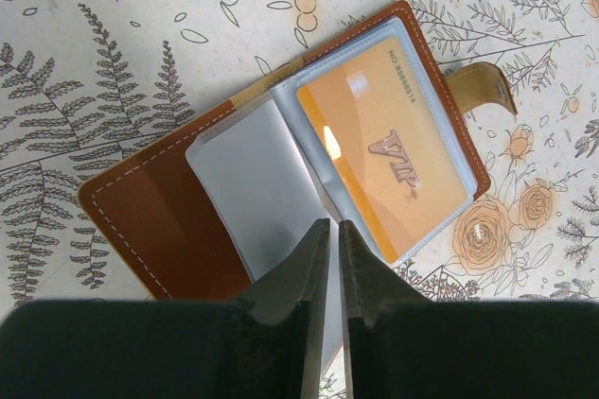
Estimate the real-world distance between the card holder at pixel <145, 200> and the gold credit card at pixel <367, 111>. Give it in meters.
~0.091 meters
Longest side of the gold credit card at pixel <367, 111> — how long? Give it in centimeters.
~8.5 centimeters
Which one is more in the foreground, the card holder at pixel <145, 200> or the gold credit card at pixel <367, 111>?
the card holder
